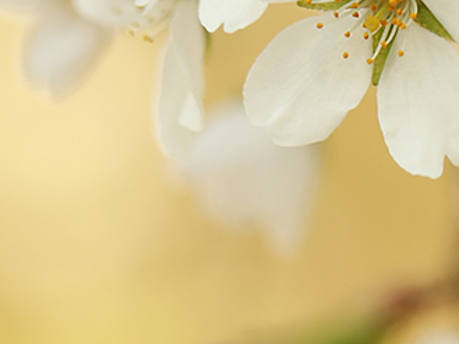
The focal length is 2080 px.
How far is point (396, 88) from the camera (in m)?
0.207
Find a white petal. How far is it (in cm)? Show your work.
Pixel: (429, 106)
Edge pixels: (413, 27), (438, 177)
Apparent size = √((438 - 413)² + (177 - 27)²) = 152 px
True size ≈ 1.5 cm
Distance from the camera = focal length × true size / apparent size = 2080 × 1.5 / 152 = 20.5 cm
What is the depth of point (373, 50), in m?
0.207
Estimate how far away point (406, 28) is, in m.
0.207
